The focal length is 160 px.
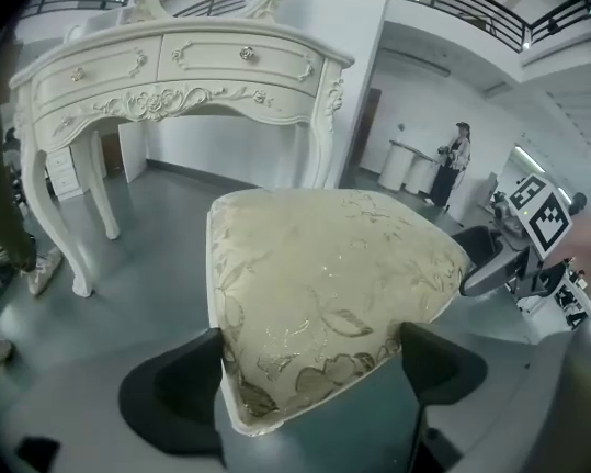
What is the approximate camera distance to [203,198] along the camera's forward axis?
1.139m

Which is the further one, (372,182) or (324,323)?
(372,182)

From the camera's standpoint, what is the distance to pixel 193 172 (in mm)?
1412

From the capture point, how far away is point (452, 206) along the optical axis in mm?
2430

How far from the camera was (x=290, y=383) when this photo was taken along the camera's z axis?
66 mm

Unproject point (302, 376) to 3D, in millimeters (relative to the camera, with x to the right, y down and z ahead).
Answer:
(2, 71, 67)

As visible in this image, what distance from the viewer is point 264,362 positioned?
71 millimetres

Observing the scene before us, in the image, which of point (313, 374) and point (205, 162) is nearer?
point (313, 374)

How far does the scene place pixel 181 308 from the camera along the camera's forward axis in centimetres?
48.2

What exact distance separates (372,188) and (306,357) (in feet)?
8.820

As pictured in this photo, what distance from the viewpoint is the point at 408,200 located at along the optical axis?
7.672ft

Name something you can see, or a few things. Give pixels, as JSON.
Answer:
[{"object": "dressing table", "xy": [180, 71]}]

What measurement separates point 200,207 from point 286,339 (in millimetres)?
1149

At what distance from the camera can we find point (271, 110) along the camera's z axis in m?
0.373

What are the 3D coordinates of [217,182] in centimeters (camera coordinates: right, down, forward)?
(-66.1, -45.8, 133.4)

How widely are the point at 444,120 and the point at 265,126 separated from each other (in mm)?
3401

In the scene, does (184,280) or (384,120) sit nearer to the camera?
(184,280)

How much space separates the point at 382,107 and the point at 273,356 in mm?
3758
